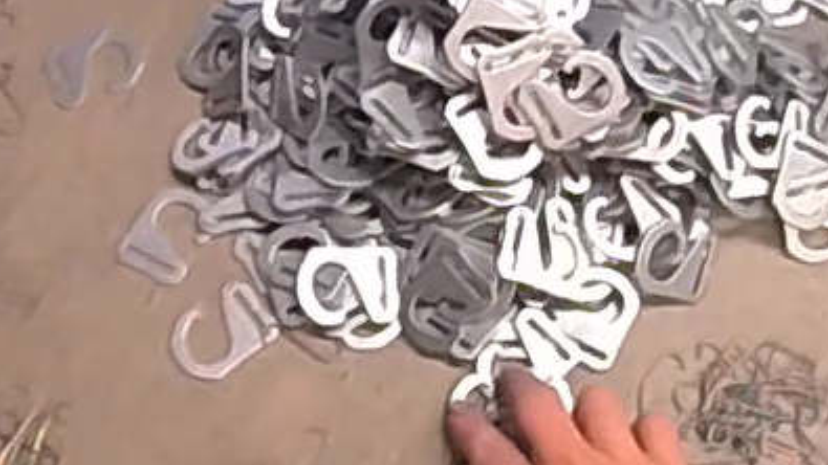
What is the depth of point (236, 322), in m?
0.557
